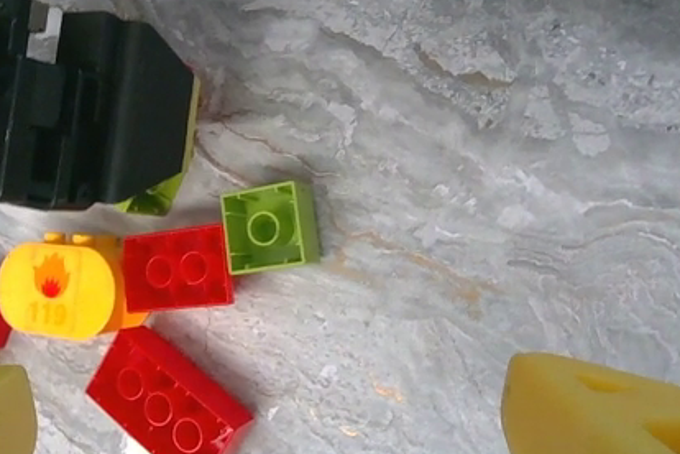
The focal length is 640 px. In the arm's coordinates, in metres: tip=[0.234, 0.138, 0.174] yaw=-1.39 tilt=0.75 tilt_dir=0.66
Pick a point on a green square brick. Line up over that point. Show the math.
Green square brick: pixel (265, 226)
Where the gripper would land: (439, 323)
Gap right in the picture: about -0.060 m
Gap up in the picture: about 0.037 m
Picture right, in the arm's axes = (cos(yaw), sin(yaw)) = (cos(-1.39), sin(-1.39)) = (0.180, -0.984)
Picture up, in the arm's axes = (-sin(yaw), cos(yaw)) = (0.984, 0.180)
Move = gap right * picture right + gap up * picture up = -0.060 * (0.180, -0.984) + 0.037 * (0.984, 0.180) = (0.026, 0.066) m
New position = tip + move = (0.234, 0.138) + (0.026, 0.066) = (0.260, 0.204) m
Length of the move = sqrt(0.026^2 + 0.066^2) = 0.071 m
Lined up before the move (within 0.02 m)? 0.071 >= 0.02, so no
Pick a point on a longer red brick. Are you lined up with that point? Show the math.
Longer red brick: pixel (170, 405)
Where the gripper would land: (439, 323)
Gap right in the picture: about -0.102 m
Gap up in the picture: about -0.031 m
Picture right, in the arm's axes = (cos(yaw), sin(yaw)) = (cos(-1.39), sin(-1.39)) = (0.180, -0.984)
Picture up, in the arm's axes = (-sin(yaw), cos(yaw)) = (0.984, 0.180)
Move = gap right * picture right + gap up * picture up = -0.102 * (0.180, -0.984) + (-0.031) * (0.984, 0.180) = (-0.049, 0.095) m
New position = tip + move = (0.234, 0.138) + (-0.049, 0.095) = (0.185, 0.233) m
Length of the move = sqrt((-0.049)^2 + 0.095^2) = 0.107 m
Lined up (within 0.02 m)? 0.107 >= 0.02, so no
